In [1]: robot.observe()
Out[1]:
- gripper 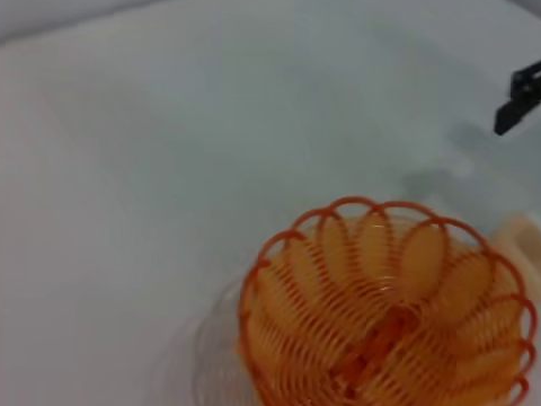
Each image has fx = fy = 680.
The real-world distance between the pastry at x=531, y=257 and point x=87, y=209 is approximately 9.8 inches.
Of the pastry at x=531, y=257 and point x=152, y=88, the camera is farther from point x=152, y=88.
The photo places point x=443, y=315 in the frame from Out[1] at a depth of 14.2 inches.
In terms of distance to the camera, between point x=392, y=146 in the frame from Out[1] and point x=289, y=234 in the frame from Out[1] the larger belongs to point x=392, y=146 in the frame from Out[1].
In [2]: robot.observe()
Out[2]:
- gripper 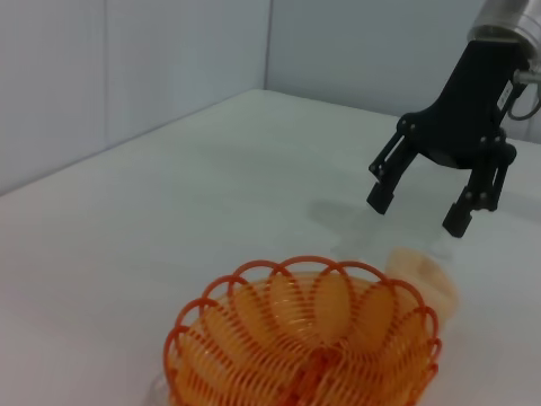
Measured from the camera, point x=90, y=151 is 25.9 inches away.
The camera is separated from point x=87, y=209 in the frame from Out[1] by 14.5 inches.
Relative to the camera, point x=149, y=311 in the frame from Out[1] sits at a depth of 12.9 inches.
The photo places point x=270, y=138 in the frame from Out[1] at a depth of 18.2 inches.
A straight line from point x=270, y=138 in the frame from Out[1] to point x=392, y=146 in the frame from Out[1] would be 3.8 inches long.
